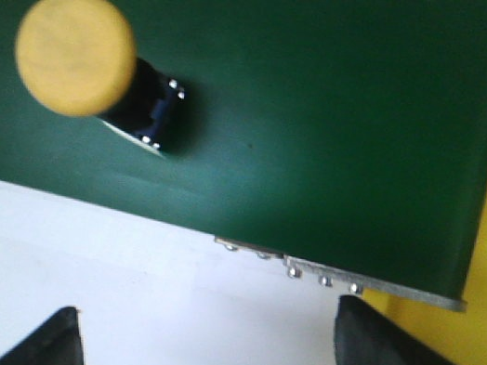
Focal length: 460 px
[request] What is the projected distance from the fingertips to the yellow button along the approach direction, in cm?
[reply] 4.7 cm
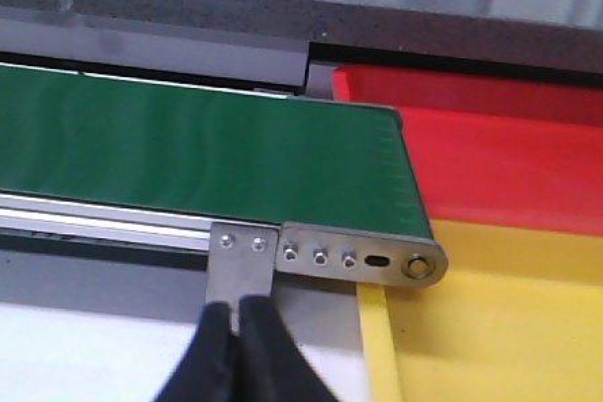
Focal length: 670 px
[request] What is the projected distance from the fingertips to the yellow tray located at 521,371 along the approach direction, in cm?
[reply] 18.7 cm
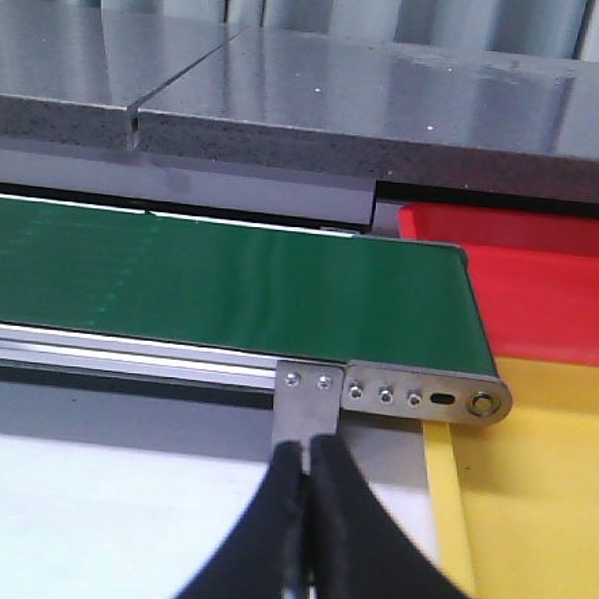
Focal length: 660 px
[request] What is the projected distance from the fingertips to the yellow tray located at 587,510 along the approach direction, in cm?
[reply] 18.7 cm
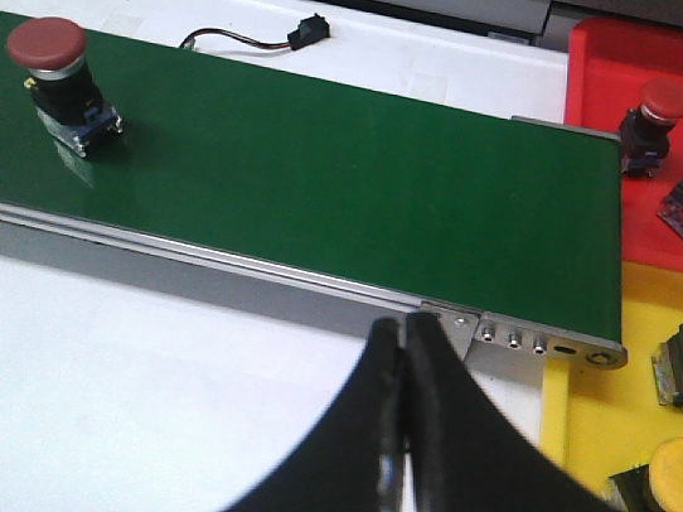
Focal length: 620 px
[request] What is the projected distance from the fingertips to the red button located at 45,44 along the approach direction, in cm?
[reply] 23.2 cm
